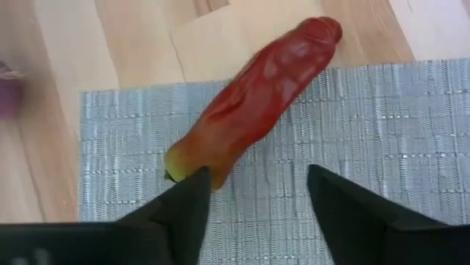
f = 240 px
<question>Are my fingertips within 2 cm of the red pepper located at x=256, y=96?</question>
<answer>no</answer>
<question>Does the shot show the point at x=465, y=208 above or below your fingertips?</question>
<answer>below</answer>
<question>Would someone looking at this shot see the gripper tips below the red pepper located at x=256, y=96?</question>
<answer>yes</answer>
